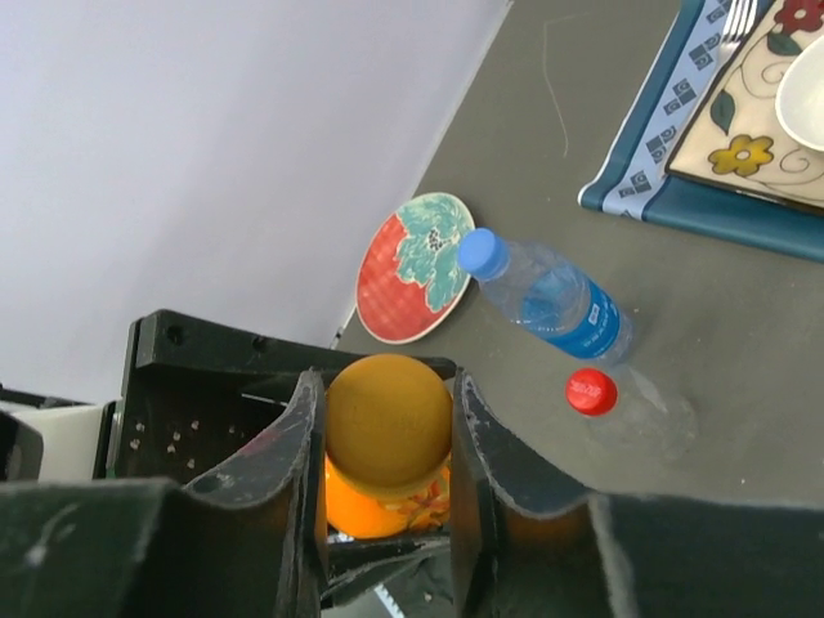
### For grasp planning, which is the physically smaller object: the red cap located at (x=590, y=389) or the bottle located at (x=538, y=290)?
The red cap.

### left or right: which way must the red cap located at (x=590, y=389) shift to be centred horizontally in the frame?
Left.

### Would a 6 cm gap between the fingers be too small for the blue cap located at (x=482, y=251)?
No.

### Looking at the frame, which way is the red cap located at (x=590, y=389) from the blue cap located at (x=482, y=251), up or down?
Down.

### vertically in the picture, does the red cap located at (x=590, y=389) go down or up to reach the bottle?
Up.

